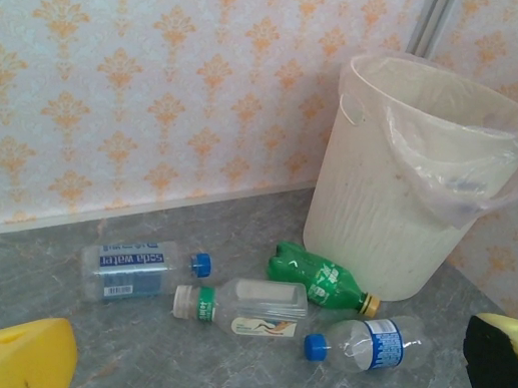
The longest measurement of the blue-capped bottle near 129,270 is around 6.3 inches.
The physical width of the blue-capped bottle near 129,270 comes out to 2.6 inches.
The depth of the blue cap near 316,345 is 18.1 inches.
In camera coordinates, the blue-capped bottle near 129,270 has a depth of 18.6 inches.
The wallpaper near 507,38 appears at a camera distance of 25.7 inches.
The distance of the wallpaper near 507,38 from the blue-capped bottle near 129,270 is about 27.3 inches.
